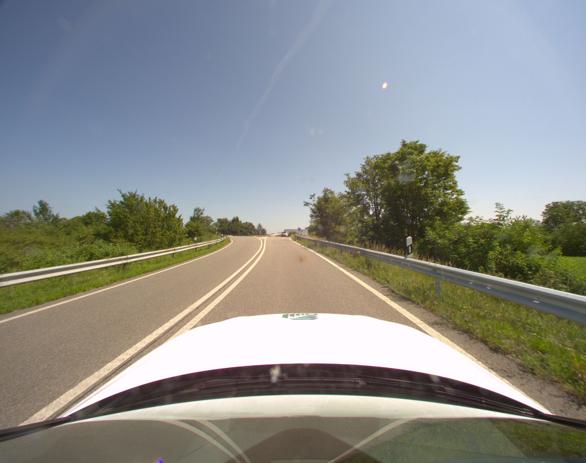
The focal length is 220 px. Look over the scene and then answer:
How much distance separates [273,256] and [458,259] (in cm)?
924

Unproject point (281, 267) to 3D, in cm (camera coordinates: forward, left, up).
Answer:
(940, 67, -158)

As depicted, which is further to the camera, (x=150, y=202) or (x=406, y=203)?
(x=150, y=202)

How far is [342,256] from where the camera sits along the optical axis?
10.7m

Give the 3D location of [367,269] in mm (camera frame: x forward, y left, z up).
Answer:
(7548, -2418, -1343)

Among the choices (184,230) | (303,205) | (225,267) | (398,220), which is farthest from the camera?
(303,205)

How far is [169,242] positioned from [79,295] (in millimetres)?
12219

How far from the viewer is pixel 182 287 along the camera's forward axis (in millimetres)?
6456

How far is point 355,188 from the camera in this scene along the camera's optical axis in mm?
19299

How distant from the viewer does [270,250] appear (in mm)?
18160

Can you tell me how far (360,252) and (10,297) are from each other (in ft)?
34.1

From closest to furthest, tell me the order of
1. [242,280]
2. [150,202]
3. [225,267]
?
1. [242,280]
2. [225,267]
3. [150,202]

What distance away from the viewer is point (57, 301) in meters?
5.56

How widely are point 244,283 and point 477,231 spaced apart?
30.6 feet

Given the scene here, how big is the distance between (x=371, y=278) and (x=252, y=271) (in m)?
4.45

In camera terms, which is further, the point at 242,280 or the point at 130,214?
the point at 130,214

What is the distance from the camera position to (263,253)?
15.6 metres

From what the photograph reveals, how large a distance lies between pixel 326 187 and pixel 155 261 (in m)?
28.1

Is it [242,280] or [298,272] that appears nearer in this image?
[242,280]

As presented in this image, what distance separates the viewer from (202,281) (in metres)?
7.17

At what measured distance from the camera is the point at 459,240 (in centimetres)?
918

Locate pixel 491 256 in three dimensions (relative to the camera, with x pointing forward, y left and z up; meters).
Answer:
(7.86, -6.97, -0.91)

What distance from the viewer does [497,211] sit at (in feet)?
27.6
